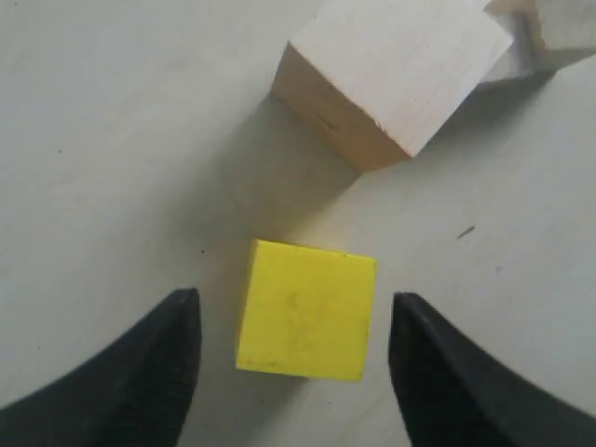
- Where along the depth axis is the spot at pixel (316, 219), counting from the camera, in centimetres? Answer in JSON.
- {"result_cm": 28.0}
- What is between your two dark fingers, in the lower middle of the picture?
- A yellow cube
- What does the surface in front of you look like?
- Plain, pale grey and flat
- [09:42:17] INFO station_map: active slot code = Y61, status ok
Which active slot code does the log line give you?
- The active slot code is Y61.
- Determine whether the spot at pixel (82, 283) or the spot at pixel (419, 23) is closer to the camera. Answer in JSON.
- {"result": "spot at pixel (419, 23)"}
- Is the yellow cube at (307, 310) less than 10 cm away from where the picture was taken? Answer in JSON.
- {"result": false}
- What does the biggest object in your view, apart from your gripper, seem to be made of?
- Pale wood
